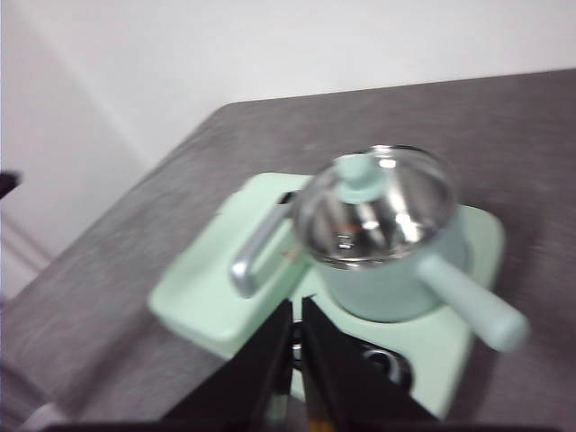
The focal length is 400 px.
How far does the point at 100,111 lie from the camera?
1442 mm

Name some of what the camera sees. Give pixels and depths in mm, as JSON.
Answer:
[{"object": "lid", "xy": [378, 205], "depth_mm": 372}]

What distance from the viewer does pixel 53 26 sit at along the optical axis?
49.44 inches

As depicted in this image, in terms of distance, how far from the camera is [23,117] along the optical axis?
1.301 m

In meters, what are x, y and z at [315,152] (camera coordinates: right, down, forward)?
(0.038, -0.117, 0.759)

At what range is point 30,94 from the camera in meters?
1.291

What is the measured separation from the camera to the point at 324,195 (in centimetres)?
41.9

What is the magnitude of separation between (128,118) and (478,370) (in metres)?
1.407

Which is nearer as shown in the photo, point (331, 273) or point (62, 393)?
point (331, 273)

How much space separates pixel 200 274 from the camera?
19.25 inches

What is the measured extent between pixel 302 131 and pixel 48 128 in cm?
98.5

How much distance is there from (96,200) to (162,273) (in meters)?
0.999

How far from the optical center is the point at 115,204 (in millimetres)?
938

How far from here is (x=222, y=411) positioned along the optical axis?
0.225 ft

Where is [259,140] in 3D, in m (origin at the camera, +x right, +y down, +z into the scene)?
(-0.078, -0.162, 0.884)

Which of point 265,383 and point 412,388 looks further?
point 412,388

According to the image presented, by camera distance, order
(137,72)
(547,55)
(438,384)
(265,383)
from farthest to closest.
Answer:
(137,72)
(547,55)
(438,384)
(265,383)

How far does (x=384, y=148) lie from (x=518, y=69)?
43.1cm
